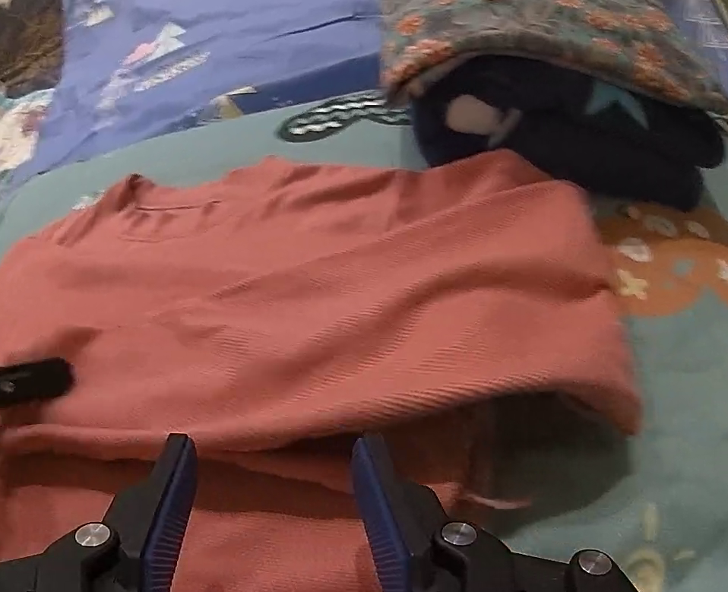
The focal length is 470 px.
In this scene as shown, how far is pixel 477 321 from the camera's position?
0.157m

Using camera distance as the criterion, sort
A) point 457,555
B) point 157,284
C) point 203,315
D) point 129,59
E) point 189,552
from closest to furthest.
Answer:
point 457,555, point 189,552, point 203,315, point 157,284, point 129,59

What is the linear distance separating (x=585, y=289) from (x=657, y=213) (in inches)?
4.68

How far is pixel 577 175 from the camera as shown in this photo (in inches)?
9.87

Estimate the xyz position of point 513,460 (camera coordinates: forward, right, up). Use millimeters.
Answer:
(148, 53, -54)

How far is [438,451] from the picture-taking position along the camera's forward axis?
0.141 meters

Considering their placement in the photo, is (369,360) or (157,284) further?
(157,284)

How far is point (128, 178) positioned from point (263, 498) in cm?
28.5

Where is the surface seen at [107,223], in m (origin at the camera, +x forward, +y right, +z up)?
(0.313, -0.191, 0.058)

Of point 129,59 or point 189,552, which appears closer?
point 189,552

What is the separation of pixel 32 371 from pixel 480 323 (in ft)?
0.657

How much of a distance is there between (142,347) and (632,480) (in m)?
0.214

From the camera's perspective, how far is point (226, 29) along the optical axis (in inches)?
30.04

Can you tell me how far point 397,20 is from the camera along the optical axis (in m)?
0.265

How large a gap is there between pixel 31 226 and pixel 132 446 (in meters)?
0.413

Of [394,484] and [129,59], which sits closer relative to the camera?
[394,484]

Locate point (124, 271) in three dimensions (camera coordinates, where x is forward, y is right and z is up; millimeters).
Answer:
(264, -147, 17)

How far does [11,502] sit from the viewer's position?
0.497ft

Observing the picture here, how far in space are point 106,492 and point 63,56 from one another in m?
1.242

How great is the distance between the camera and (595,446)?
146 mm

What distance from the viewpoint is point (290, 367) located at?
0.539ft

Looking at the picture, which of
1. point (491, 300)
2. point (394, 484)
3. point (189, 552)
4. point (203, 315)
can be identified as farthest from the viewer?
point (203, 315)

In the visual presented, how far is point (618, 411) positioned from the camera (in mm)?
132
